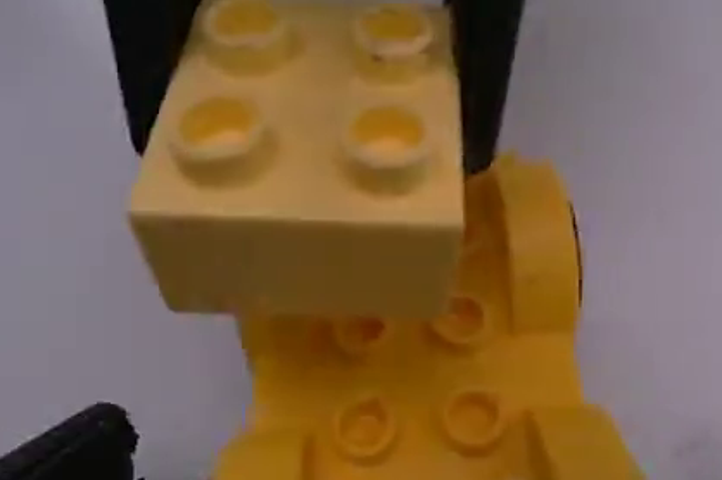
What would it take, sideways and vertically, for the arm to point at the pale-yellow square plastic block at x=299, y=190 in cm?
Answer: Slide 1.4 cm left and 4.4 cm up.
For this image, determine the depth of the pale-yellow square plastic block at x=299, y=190. Answer in cm.
Answer: Around 6.5 cm.
